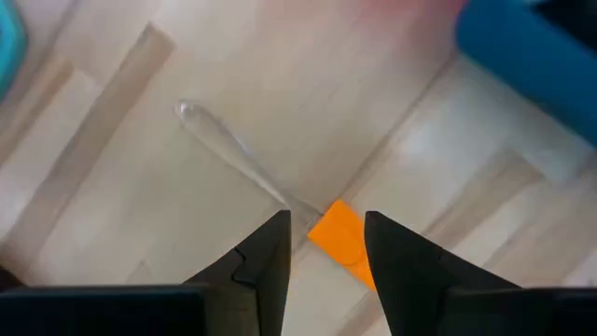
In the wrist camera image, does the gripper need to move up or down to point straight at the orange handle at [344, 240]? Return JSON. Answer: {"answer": "down"}
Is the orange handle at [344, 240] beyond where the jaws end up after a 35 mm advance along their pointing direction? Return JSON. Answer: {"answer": true}
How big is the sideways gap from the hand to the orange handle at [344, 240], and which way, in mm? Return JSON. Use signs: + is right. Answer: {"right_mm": 18}
